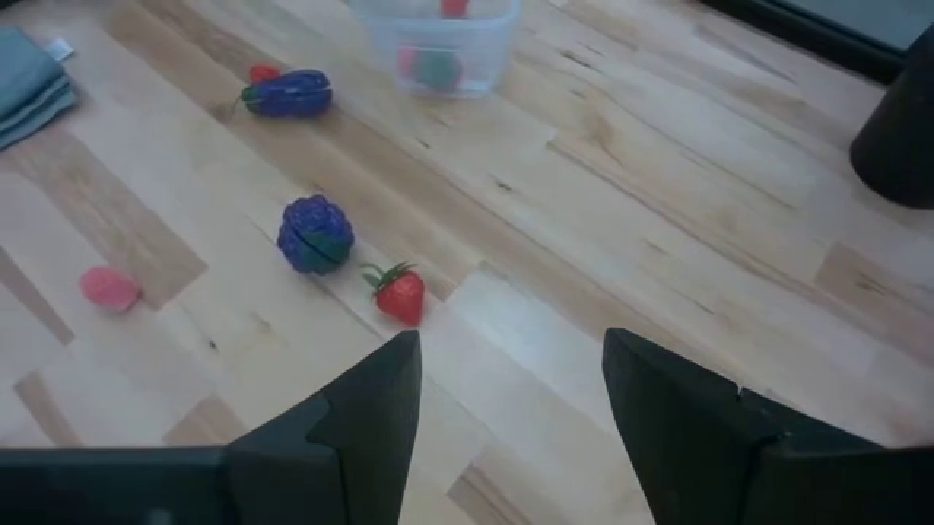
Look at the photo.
Seen from the camera, does reaching the strawberry located at x=397, y=285 from its right put the hand between the pink ball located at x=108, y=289 and the strawberry located at x=397, y=285?
no

If you trim the photo inward from its left edge, which gets cut off first, the strawberry located at x=397, y=285 or the pink ball?
the pink ball

